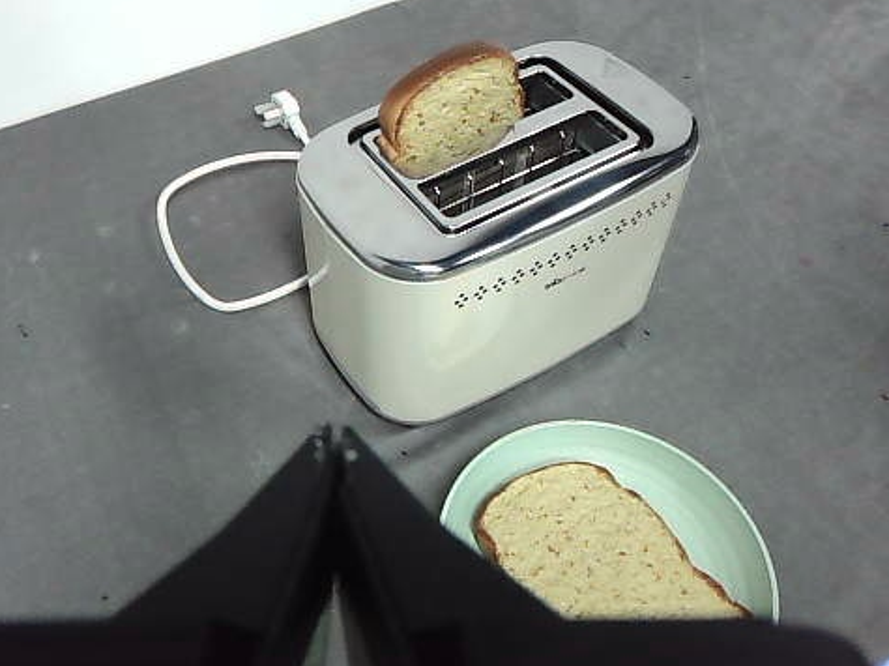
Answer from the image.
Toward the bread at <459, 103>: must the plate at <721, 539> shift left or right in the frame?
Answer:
left
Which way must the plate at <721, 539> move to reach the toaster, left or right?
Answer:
left
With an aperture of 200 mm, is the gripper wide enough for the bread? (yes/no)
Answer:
Yes
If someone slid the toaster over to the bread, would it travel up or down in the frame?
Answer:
up
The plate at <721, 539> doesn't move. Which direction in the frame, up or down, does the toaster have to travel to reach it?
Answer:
down
